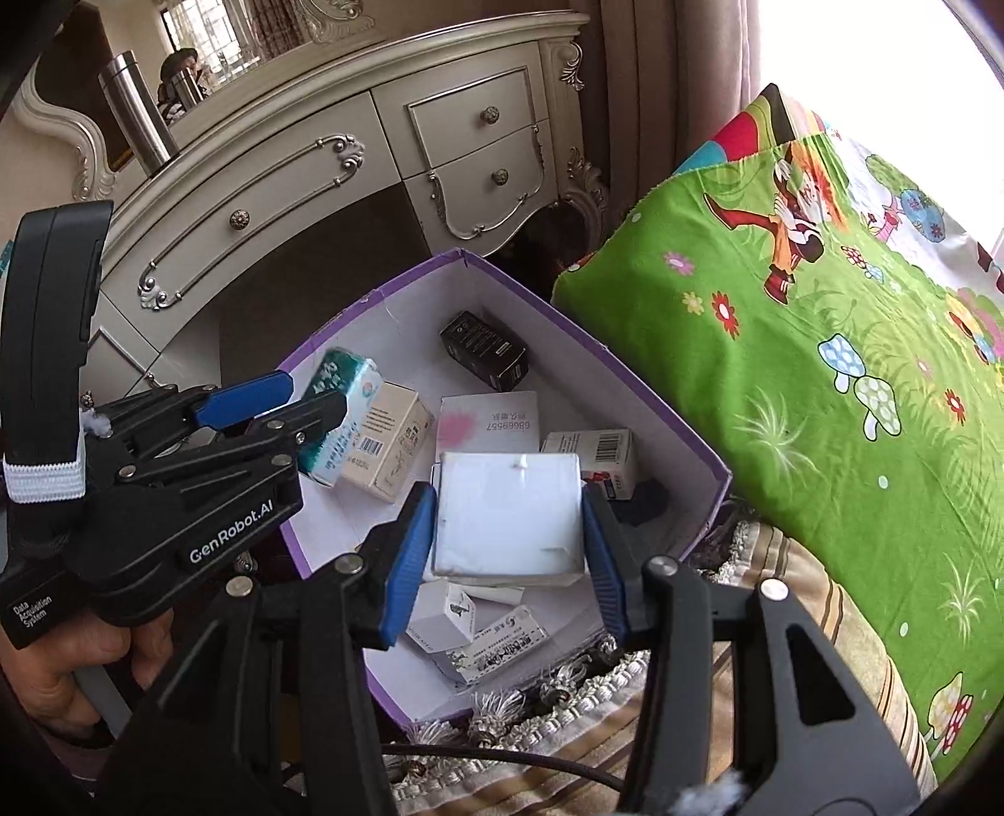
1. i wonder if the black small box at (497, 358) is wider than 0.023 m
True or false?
True.
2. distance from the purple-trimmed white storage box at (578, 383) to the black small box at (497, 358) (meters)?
0.084 m.
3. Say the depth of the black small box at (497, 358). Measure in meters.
0.356 m.
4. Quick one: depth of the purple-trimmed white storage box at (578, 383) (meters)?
0.313 m.
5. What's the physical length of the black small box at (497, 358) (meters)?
0.092 m.
